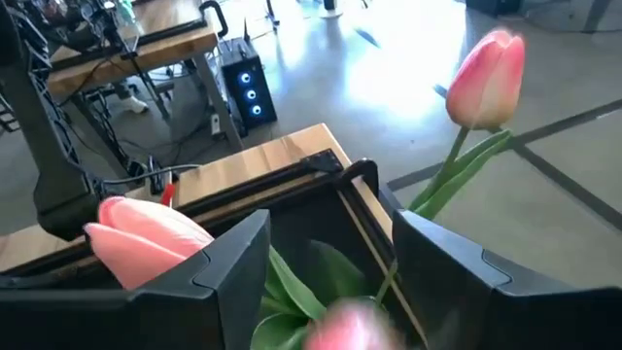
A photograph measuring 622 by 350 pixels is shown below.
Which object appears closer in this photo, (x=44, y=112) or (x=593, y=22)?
(x=44, y=112)

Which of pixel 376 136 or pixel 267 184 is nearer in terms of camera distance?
pixel 267 184

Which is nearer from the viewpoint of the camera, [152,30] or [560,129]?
[152,30]

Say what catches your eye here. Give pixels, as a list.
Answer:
- blurred pink bloom (351,326)

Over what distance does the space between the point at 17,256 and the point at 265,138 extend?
161.5 cm

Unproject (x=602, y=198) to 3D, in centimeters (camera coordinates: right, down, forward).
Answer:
(125.2, 11.5, 133.5)

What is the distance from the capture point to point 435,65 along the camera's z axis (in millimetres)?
2351

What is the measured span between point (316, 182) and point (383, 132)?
1480 mm

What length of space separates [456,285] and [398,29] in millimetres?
3259

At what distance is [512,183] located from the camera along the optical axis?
1.477 m

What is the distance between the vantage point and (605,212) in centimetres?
129.0

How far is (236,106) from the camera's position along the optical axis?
2.079 metres

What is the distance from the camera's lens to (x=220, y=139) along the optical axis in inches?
78.92

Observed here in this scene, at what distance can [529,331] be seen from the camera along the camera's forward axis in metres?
0.050

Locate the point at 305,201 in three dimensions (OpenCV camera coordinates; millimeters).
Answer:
(-6, 49, 521)

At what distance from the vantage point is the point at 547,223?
1306 mm

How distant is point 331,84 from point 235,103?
2.604 feet

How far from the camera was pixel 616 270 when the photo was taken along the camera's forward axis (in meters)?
1.129
